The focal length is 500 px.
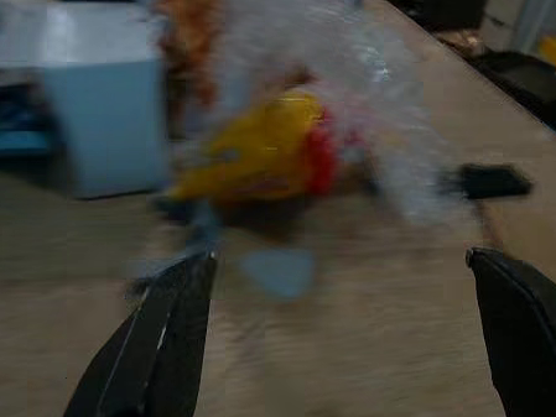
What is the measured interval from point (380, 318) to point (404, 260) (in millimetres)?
32

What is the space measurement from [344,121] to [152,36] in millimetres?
94

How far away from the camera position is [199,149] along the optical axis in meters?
0.21

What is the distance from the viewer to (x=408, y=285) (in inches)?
7.56

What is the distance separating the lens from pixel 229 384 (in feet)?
0.51

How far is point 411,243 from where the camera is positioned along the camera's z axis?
0.21 m

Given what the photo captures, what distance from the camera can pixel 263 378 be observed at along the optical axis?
0.514 feet

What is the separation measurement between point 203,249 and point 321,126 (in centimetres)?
6.6

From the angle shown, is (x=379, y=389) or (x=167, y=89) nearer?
(x=379, y=389)

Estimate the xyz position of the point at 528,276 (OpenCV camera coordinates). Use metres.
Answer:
(0.045, 0.012, 0.087)

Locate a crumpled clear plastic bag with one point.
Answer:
(305, 53)

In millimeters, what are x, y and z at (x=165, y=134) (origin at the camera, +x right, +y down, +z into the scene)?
(-50, -33, 226)

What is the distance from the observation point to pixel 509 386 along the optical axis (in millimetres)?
89

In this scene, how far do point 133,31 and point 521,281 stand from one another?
7.96 inches

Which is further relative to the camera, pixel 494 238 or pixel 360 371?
pixel 494 238

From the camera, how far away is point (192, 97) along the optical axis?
224 millimetres

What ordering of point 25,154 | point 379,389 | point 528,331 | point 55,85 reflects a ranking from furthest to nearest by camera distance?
point 25,154
point 55,85
point 379,389
point 528,331

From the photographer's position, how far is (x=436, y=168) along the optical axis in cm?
22.8
